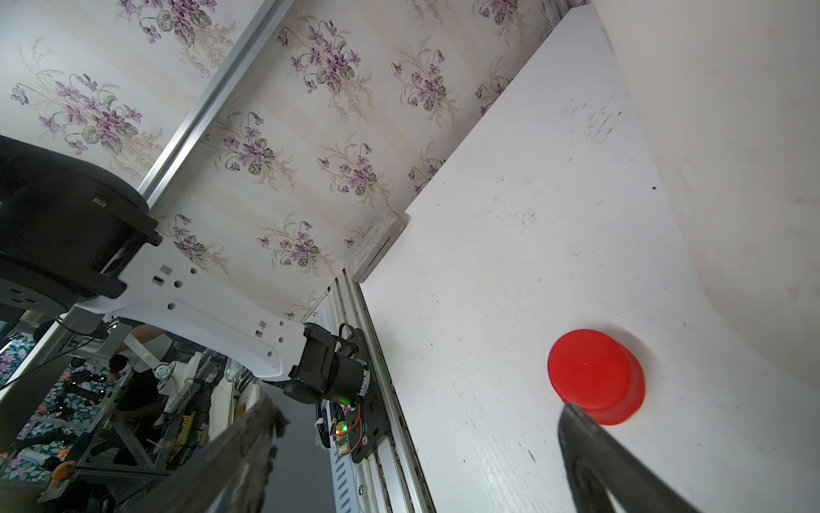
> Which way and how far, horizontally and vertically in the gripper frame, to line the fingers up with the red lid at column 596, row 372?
0.151m right; 0.101m down
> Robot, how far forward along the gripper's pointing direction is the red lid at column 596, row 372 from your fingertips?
Approximately 0.112m
